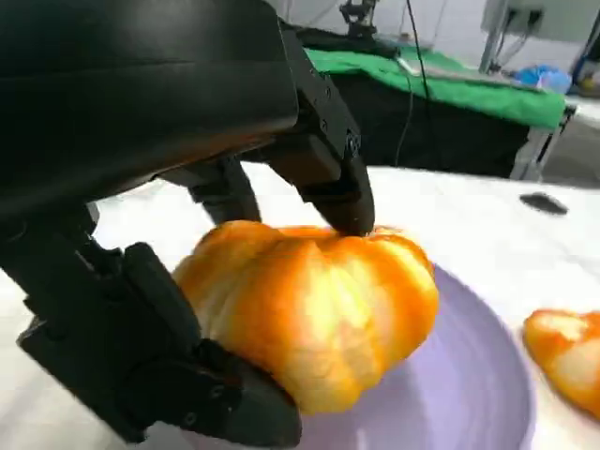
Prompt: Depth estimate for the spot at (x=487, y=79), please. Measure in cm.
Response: 81.9 cm

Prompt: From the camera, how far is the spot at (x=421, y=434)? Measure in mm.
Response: 177 mm

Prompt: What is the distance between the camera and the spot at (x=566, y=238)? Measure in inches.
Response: 15.6 in

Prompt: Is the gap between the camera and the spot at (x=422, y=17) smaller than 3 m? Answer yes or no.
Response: Yes

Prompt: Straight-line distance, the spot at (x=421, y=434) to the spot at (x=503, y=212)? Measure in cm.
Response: 33.8 cm

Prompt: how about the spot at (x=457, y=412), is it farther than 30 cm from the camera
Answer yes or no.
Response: No

